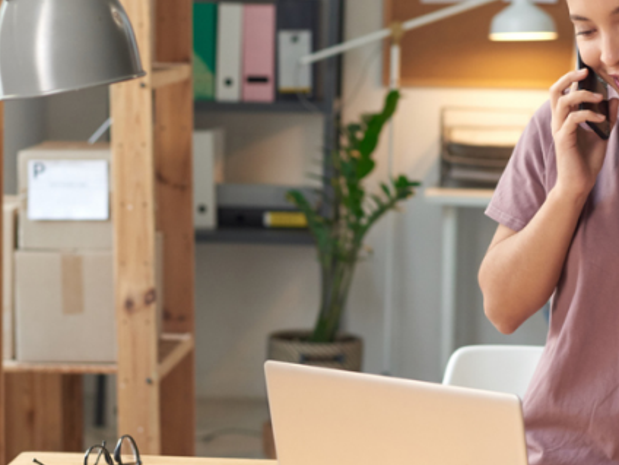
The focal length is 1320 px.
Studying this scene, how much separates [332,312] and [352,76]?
35.4 inches

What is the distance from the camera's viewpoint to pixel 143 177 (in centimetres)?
288

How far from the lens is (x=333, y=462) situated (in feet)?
4.28

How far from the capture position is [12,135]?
4.43 m

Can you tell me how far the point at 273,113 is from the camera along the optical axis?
487 centimetres

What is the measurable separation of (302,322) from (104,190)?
6.80ft

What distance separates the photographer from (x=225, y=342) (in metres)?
5.04

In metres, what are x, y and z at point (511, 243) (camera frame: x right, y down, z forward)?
(0.24, 0.01, 1.59)

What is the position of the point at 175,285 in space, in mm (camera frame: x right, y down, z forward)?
(-329, 131, 3319)

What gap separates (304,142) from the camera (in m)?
4.89

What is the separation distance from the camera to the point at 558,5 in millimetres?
4695

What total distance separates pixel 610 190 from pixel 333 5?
3.15m

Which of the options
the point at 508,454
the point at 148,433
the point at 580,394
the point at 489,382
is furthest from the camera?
the point at 148,433

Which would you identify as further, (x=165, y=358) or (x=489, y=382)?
(x=165, y=358)

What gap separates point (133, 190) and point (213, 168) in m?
1.78

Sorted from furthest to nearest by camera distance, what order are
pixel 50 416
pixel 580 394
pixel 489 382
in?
pixel 50 416 > pixel 489 382 > pixel 580 394

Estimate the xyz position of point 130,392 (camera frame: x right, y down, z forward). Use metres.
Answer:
(-0.39, 0.35, 2.95)

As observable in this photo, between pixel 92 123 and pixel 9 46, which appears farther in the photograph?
pixel 92 123

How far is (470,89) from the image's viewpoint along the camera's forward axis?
476 centimetres

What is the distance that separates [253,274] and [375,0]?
1115 millimetres

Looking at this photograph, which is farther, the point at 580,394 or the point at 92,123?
the point at 92,123

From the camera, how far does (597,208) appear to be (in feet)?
5.16

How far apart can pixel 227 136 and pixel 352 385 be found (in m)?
3.73
